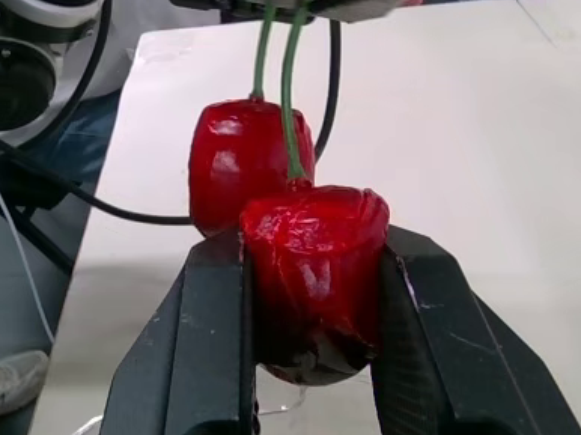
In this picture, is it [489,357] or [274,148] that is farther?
[274,148]

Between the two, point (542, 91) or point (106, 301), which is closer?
point (106, 301)

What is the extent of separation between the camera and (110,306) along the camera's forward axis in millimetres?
351

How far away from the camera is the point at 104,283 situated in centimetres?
36.4

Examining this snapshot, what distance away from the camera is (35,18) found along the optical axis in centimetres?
24.6

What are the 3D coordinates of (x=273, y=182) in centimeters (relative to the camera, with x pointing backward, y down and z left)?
(-10.5, -0.6, 0.3)

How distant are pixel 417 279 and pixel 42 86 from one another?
248mm

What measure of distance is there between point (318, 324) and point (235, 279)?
0.013 metres

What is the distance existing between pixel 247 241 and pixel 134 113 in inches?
17.81

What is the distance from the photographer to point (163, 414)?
0.198 feet

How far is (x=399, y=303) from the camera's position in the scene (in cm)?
7.6

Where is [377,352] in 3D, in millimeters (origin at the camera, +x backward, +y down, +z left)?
(-84, 19, -12)

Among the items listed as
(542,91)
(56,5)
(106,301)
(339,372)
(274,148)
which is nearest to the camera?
(339,372)

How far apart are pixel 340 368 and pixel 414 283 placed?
0.058 ft

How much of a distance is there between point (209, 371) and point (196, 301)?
10 mm

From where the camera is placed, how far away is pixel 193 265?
77 mm

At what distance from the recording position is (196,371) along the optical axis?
0.207ft

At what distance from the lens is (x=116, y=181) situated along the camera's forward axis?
43.5 cm

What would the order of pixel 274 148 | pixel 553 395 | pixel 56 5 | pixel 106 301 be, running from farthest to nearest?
pixel 106 301, pixel 56 5, pixel 274 148, pixel 553 395

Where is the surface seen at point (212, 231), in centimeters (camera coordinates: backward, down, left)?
(-11.0, 0.2, 1.5)

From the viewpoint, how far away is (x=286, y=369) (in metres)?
0.086

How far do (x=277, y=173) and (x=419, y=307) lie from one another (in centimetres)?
4.3

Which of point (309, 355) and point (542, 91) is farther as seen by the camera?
point (542, 91)
